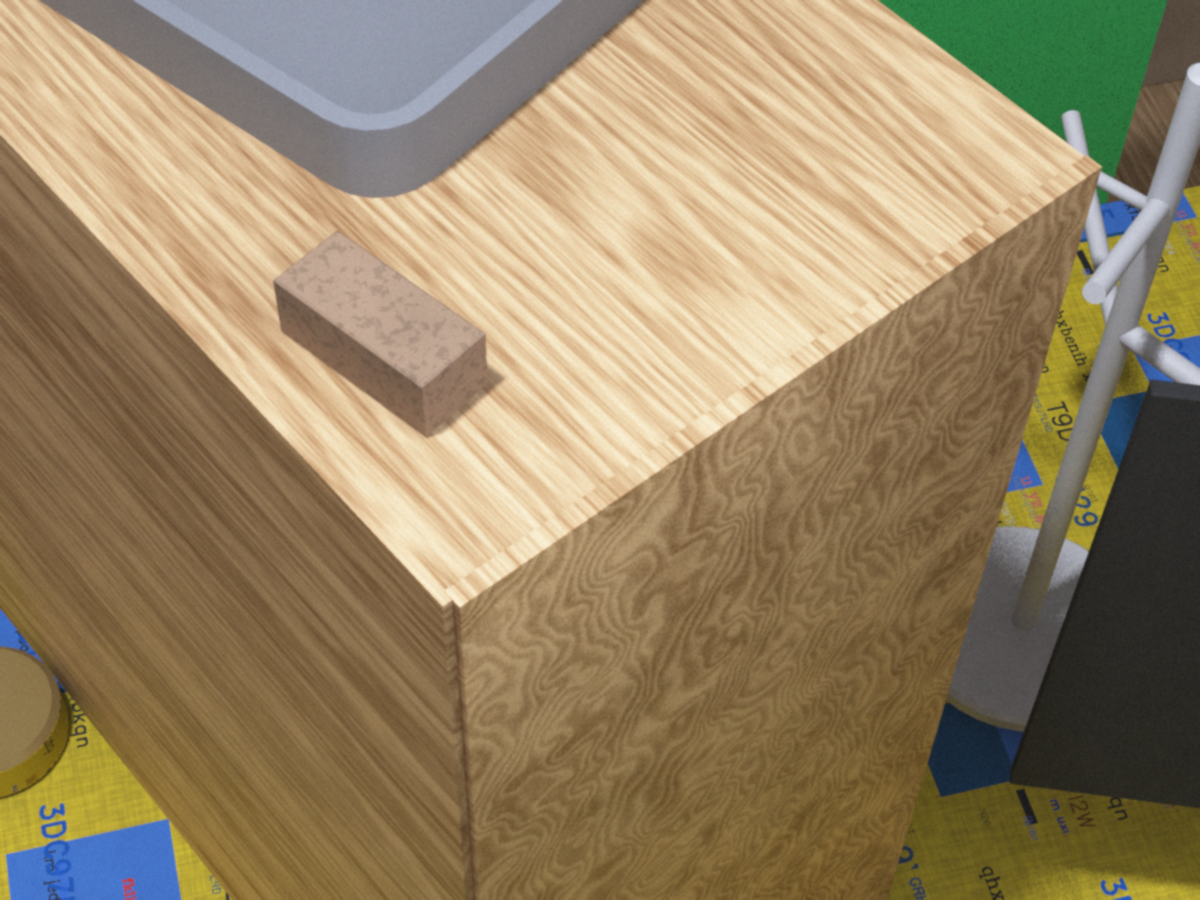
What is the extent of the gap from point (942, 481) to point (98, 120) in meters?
0.339

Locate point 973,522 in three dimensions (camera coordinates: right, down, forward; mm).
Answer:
(153, 30, 882)

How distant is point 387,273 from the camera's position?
0.664 m

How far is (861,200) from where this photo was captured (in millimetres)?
721

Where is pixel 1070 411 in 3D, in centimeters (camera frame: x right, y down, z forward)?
(30.9, -2.5, 141.5)

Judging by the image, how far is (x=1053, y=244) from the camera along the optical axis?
2.451ft

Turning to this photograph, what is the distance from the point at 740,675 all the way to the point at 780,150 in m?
0.204

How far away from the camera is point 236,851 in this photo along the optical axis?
1109 mm

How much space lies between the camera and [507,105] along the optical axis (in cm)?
73.8

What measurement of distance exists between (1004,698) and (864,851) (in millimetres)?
205

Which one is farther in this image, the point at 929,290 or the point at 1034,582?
the point at 1034,582

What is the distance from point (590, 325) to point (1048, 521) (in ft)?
1.927

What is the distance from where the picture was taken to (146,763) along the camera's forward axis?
46.72 inches

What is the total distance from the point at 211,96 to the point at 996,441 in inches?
12.84

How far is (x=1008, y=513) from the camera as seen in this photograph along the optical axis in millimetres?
1366

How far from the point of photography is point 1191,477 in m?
0.877

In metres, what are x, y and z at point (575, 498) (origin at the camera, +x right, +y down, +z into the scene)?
(-0.007, 0.015, 0.647)

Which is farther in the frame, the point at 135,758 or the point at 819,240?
the point at 135,758

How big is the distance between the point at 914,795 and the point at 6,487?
483 millimetres

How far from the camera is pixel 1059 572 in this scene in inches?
52.09

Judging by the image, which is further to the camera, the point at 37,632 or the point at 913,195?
the point at 37,632
